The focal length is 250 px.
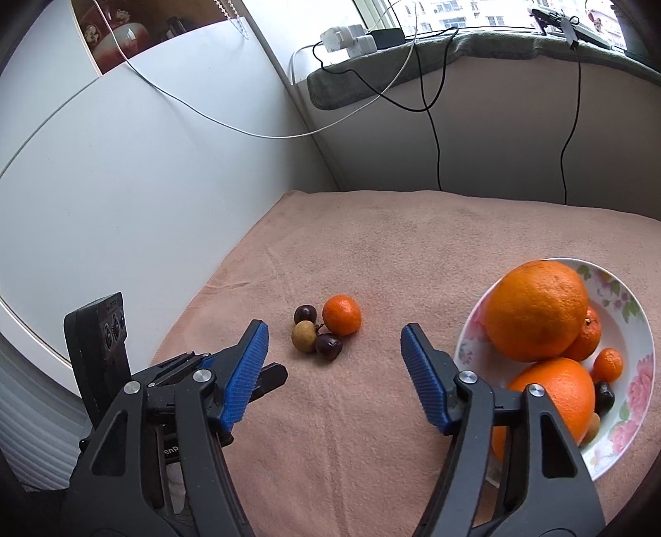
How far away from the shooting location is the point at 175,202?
0.313 metres

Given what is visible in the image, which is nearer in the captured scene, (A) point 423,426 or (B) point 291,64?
(A) point 423,426

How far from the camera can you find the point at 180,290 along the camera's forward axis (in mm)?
339

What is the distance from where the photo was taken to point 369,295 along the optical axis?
9.75 inches

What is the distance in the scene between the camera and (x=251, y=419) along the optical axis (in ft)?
0.648

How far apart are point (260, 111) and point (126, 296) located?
386 millimetres

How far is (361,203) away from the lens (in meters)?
0.357

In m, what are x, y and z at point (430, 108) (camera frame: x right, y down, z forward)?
(0.155, -0.241, 0.328)

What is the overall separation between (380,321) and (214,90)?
1.388 feet

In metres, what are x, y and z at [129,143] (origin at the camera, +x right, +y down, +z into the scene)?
(-0.276, -0.160, 0.237)

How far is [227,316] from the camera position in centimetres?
31.2

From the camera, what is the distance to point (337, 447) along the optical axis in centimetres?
15.5

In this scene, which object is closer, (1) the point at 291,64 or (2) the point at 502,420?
(2) the point at 502,420

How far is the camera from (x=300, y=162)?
50.3cm

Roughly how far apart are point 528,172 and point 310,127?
1.436ft

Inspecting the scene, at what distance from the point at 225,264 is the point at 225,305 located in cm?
8.6

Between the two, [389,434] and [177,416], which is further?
[389,434]
